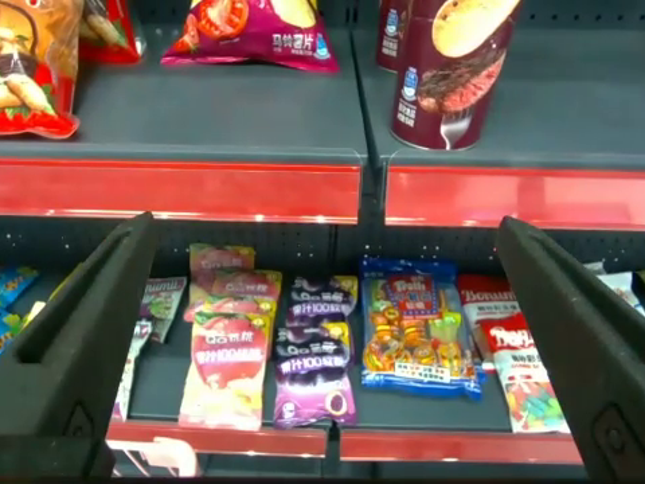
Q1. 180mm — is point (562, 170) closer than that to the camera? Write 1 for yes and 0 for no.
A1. 0

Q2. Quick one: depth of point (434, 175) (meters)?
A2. 0.297m

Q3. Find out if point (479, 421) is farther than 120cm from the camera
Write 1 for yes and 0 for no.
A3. 0

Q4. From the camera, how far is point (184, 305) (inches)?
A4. 27.6in

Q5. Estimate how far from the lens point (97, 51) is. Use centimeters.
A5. 41.9cm

